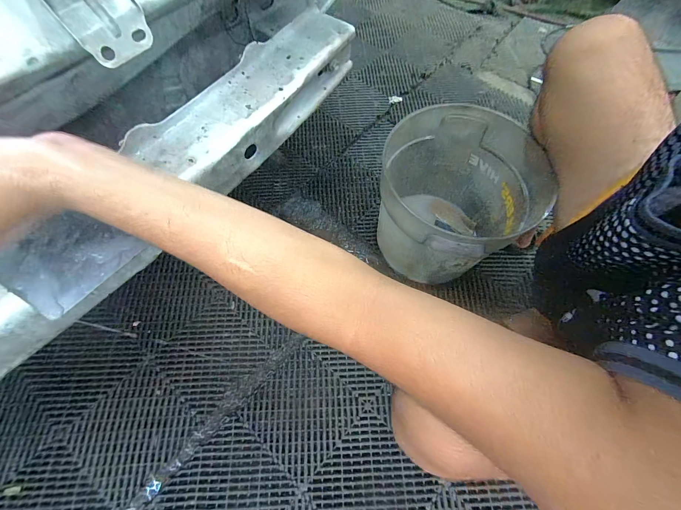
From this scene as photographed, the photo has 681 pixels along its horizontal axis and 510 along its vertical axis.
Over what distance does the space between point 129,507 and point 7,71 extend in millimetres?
728

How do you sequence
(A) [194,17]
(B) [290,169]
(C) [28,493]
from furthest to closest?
(B) [290,169] > (C) [28,493] > (A) [194,17]

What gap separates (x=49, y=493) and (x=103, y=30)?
2.616ft

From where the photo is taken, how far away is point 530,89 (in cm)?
103.4

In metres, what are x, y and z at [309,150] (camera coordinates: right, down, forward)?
(-0.098, -0.333, 0.932)

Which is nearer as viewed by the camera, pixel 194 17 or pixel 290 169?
pixel 194 17

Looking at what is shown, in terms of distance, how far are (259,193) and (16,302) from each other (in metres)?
0.631

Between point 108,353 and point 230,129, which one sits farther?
point 108,353

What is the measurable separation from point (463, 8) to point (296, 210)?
3.801 feet

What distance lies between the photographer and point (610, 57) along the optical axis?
0.382 meters

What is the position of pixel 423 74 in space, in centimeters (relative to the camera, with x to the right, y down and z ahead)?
(30.5, -66.4, 107.0)

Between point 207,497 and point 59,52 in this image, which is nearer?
point 59,52

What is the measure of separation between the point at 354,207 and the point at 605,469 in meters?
0.767

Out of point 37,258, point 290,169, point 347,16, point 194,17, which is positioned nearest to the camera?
point 37,258

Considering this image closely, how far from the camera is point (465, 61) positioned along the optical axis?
1.091 meters

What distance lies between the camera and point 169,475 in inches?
22.89

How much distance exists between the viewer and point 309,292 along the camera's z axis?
0.767ft

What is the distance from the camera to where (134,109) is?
15.56 inches

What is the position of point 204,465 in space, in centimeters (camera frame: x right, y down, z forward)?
(-27.4, 42.5, 58.8)

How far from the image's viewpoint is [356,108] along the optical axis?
1.000 meters

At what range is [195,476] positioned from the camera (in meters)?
0.581

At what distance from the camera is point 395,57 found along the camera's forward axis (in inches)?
42.87

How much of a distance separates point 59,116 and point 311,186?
62.8cm
